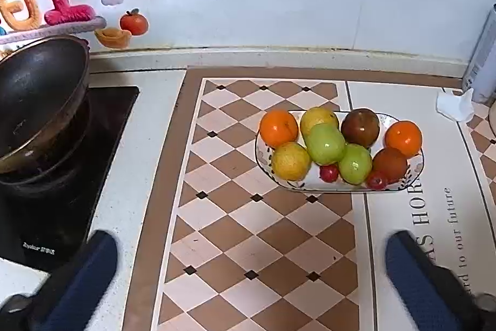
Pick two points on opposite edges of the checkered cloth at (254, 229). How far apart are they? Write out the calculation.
True size ~ 26.5 cm
Edges: (172, 228), (355, 231)
Size in the image = sqrt((355 - 172)**2 + (231 - 228)**2) = 183 px
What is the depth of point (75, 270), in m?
0.085
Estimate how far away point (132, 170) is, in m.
0.532
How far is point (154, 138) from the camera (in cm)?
57.5
